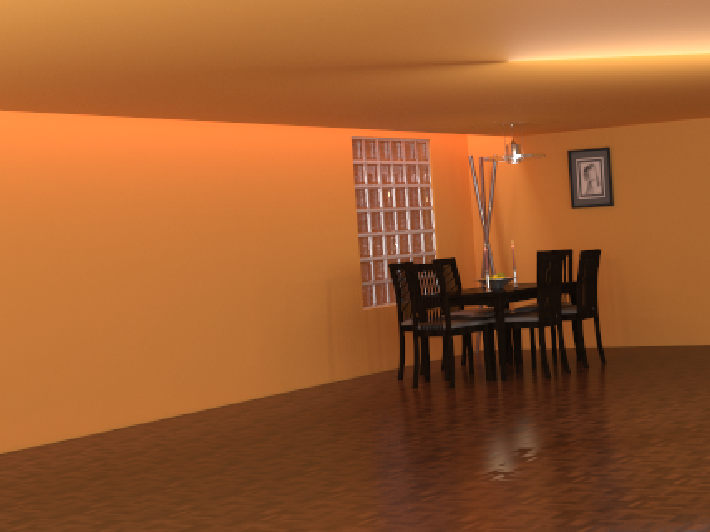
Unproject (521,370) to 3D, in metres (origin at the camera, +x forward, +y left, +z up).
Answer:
(10.07, -1.14, -0.72)

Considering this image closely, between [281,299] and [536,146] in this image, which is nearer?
[281,299]

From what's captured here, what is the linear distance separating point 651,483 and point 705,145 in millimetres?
5916

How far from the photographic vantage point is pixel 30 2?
433cm

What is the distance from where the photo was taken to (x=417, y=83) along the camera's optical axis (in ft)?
23.5

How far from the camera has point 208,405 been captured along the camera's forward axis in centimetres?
919

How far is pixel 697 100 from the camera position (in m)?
9.11

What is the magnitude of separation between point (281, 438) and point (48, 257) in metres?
1.68

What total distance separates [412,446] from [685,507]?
7.09 ft

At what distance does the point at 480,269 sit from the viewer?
39.4ft

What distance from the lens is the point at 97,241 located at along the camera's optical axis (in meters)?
8.49

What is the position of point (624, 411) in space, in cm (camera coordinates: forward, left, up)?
(747, -138, -75)

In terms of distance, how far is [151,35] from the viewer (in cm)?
510

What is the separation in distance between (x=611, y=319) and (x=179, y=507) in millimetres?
6222

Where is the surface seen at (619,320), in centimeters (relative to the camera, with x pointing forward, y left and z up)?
(1132, -205, -43)

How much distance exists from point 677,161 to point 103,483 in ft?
19.4

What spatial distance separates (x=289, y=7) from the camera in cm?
463

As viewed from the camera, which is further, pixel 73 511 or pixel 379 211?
pixel 379 211

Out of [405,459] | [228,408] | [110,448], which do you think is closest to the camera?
[405,459]

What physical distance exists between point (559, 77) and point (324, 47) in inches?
76.3

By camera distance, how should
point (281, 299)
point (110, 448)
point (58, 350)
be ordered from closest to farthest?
point (110, 448)
point (58, 350)
point (281, 299)

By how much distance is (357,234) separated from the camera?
10.6 meters

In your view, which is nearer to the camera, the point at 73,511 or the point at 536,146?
the point at 73,511
